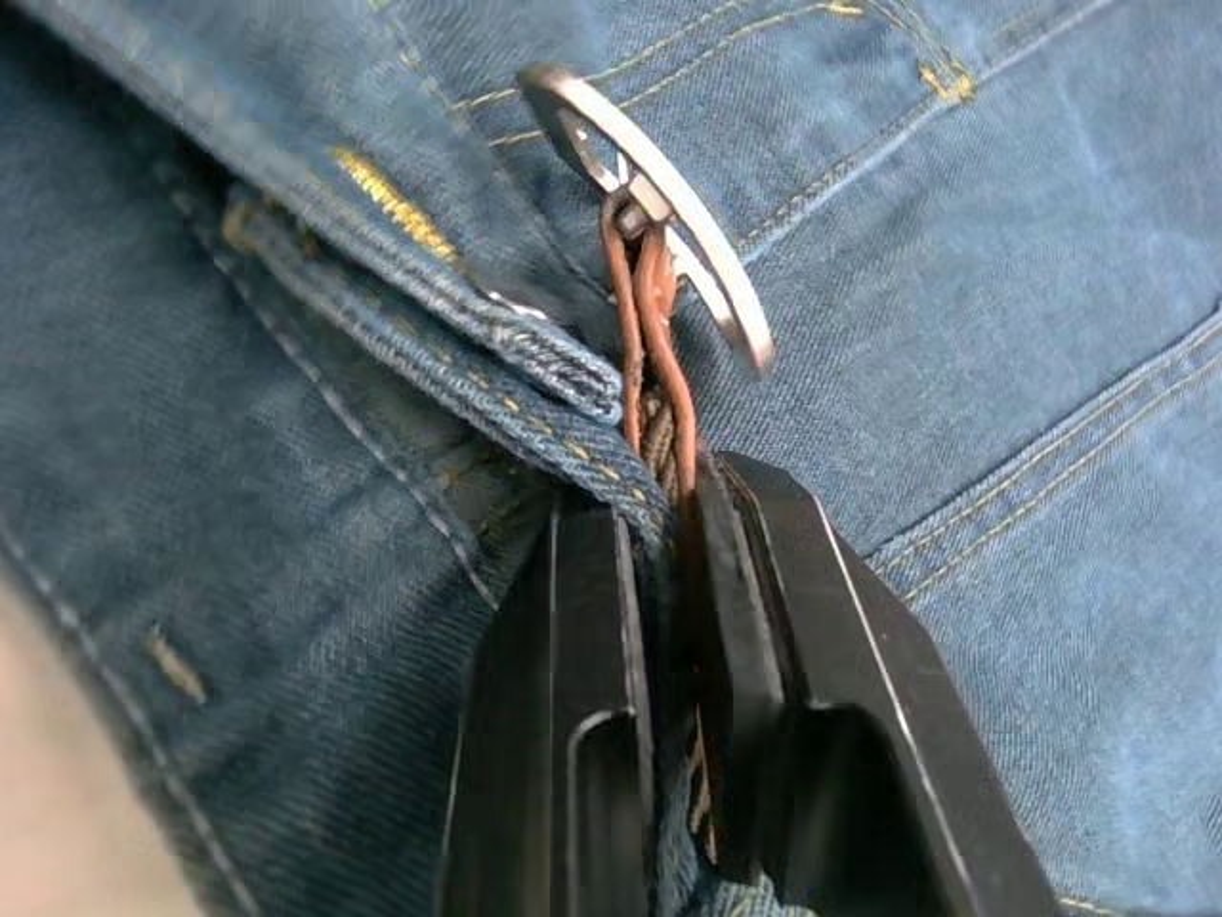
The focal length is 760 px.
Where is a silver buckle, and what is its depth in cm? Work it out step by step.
Position in the image: (566, 106)
Edges: (532, 65), (771, 335)
Apparent span = sqrt((771 - 532)^2 + (335 - 65)^2) = 361 px
Physical span: about 4.3 cm
Depth = focal length * physical span / apparent span = 760 * 4.3 / 361 = 9.1 cm
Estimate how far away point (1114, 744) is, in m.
0.114
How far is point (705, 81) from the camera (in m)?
0.120
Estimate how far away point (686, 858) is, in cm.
7.4
